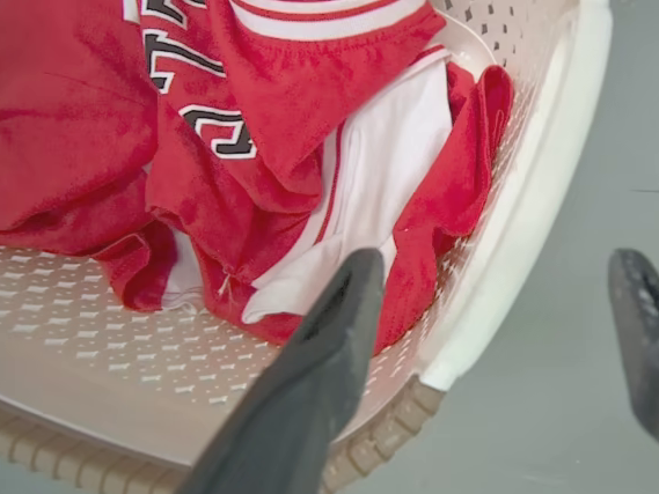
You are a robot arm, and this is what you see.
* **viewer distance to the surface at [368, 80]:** 28.0 centimetres
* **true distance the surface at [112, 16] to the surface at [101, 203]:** 8.9 centimetres
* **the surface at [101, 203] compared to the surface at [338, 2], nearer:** the surface at [338, 2]
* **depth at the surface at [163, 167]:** 28.6 centimetres
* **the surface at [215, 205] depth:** 28.6 centimetres
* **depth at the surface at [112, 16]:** 30.1 centimetres
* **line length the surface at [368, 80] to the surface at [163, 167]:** 10.1 centimetres
